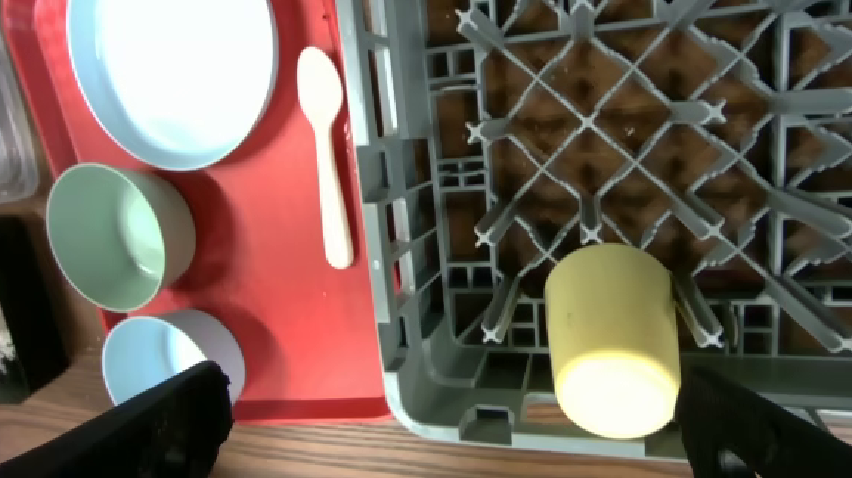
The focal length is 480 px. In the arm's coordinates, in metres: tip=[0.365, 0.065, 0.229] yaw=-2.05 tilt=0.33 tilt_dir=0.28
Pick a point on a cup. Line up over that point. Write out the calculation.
Cup: at (120, 222)
Spot straight below the gripper: (536, 198)
Gap right in the picture ≈ -0.358 m
Gap up in the picture ≈ -0.036 m
Picture right, in the arm's axes = (cos(yaw), sin(yaw)) = (cos(-2.05), sin(-2.05)) = (-0.461, -0.887)
Picture up, in the arm's axes = (-sin(yaw), cos(yaw)) = (0.887, -0.461)
Move = gap right · picture right + gap up · picture up = -0.358 · (-0.461, -0.887) + (-0.036) · (0.887, -0.461) = (0.133, 0.334) m
New position = tip + move = (0.365, 0.065) + (0.133, 0.334) = (0.498, 0.399) m
Length of the move = √(0.133² + 0.334²) = 0.360 m
Lined up before the move (within 0.02 m)? 0.360 ≥ 0.02, so no
